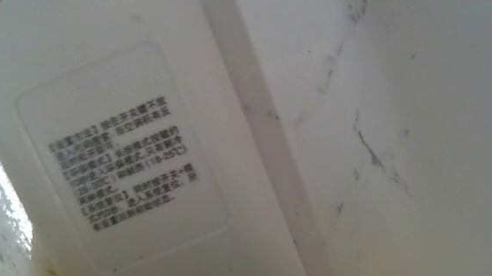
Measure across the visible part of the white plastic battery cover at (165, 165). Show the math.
Actual size ≈ 5.1 cm
Edge pixels: (32, 218), (249, 133)
Size in pixels = √((249 − 32)² + (218 − 133)²) = 233 px
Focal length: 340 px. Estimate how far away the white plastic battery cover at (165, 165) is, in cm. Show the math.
Depth = focal length × actual size ÷ size in pixels = 340 × 5.1 ÷ 233 = 7.4 cm
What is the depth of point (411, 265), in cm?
9.6
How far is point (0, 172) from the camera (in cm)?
8.7
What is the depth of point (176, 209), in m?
0.073
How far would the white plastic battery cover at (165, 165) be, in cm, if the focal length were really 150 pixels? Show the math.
Depth = focal length × actual size ÷ size in pixels = 150 × 5.1 ÷ 233 = 3.3 cm
